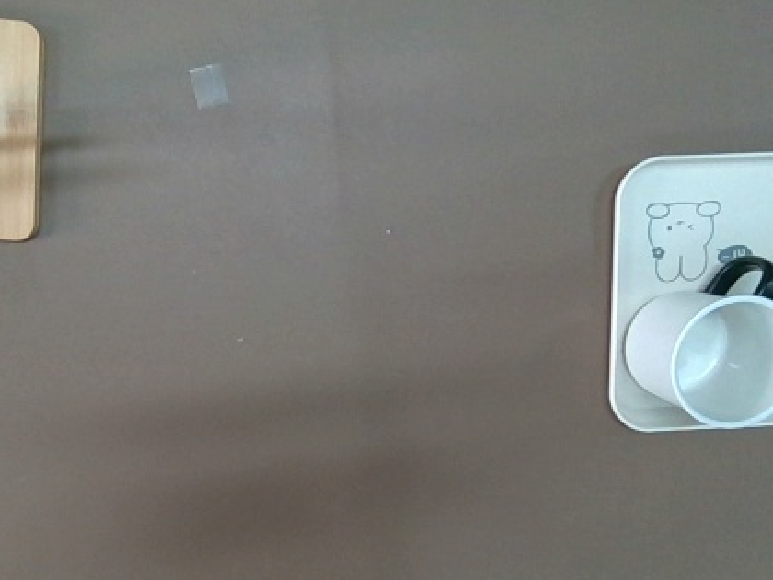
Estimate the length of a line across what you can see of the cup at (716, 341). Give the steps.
True size ≈ 10.5 cm
Edges: (692, 292), (755, 421)
Size in pixels = √((755 − 692)² + (421 − 292)²) = 144 px
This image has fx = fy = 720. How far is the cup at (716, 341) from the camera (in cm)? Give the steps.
Distance = focal length × true size ÷ size in pixels = 720 × 10.5 ÷ 144 = 52.5 cm
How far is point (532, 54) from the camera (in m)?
0.54
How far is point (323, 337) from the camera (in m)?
0.57
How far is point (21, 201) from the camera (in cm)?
54.0
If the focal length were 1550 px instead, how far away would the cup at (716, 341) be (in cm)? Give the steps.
Distance = focal length × true size ÷ size in pixels = 1550 × 10.5 ÷ 144 = 113.0 cm
